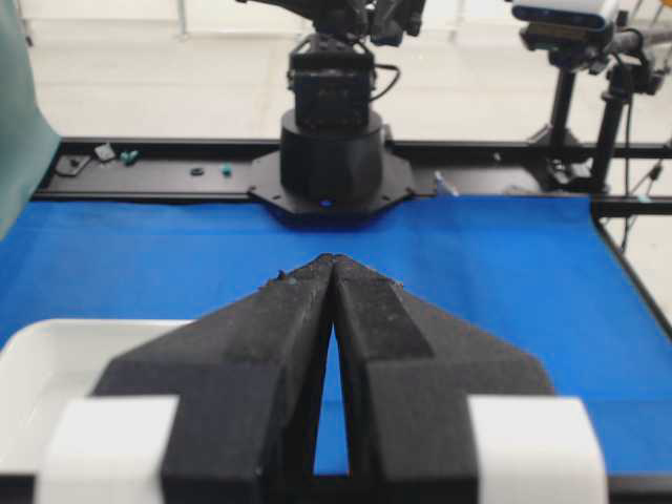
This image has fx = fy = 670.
1. Is there a black rail in this image?
Yes
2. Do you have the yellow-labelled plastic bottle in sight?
No
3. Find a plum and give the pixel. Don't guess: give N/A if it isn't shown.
N/A
